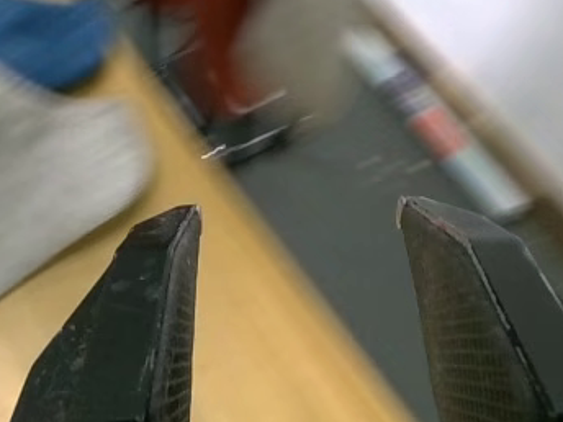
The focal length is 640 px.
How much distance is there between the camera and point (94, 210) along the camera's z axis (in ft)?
0.840

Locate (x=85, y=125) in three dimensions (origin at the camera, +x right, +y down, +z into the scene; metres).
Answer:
(-0.086, -0.037, 0.272)

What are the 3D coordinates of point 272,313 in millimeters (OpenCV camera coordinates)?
(-4, 40, 253)

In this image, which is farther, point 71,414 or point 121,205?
point 121,205

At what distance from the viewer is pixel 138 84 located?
0.299 meters

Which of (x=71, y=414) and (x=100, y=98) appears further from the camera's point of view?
(x=100, y=98)

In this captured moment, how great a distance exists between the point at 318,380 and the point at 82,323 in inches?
7.27

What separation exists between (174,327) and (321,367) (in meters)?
0.181

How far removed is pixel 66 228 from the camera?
25.3 cm

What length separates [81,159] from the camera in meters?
0.265

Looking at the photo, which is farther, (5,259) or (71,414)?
(5,259)

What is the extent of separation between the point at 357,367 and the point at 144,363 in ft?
0.636

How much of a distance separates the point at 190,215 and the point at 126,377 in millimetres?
35

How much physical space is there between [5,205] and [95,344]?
0.210 m

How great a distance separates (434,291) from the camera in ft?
0.292

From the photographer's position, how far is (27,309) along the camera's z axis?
0.241 meters

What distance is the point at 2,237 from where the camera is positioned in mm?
249

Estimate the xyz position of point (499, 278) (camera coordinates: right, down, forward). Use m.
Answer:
(0.024, 0.007, 0.073)

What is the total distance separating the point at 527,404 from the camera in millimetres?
63

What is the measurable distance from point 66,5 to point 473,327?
0.914ft

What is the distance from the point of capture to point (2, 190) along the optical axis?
25.6 cm
